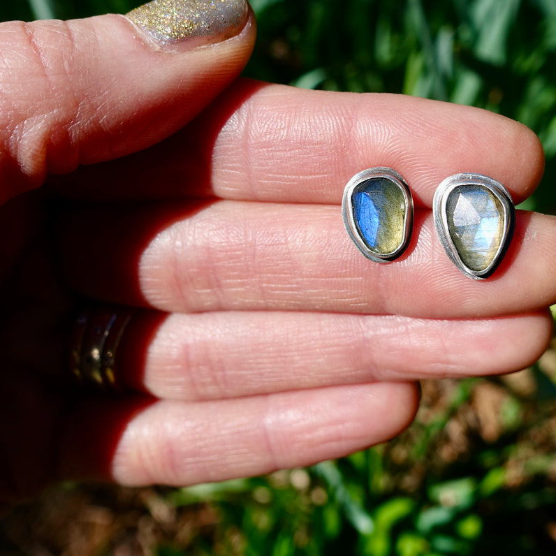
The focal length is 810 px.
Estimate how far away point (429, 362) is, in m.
0.123
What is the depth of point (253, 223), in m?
0.125
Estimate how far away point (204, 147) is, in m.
0.122
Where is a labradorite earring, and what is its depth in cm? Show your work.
Pixel: (473, 222)
Opposite edges: (464, 173), (484, 277)
Apparent span = √((484 − 464)² + (277 − 173)²) = 106 px
Real span ≈ 1.5 cm
Depth = focal length × real span ÷ apparent span = 810 × 1.5 ÷ 106 = 11.5 cm
